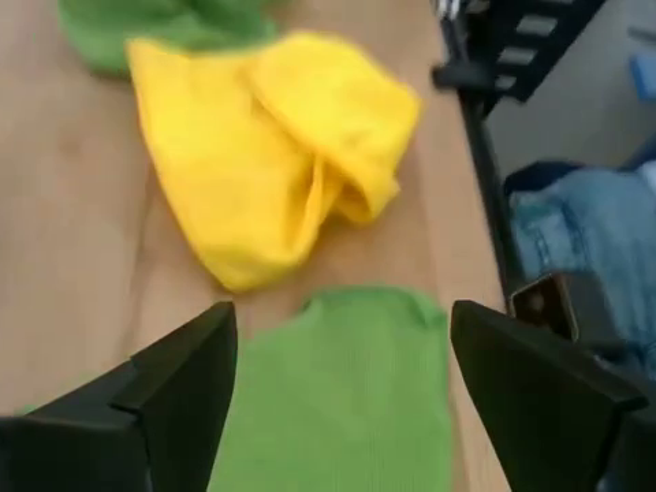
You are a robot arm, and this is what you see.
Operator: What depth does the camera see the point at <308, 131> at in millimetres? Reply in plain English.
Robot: 255 millimeters, roughly.
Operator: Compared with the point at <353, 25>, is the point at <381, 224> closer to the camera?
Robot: Yes.
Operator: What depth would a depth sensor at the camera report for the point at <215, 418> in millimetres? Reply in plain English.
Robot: 89 millimeters from the camera.
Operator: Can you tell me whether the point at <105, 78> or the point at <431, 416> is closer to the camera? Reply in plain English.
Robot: The point at <431, 416> sits closer.
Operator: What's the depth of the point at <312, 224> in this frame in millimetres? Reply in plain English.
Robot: Close to 267 millimeters.
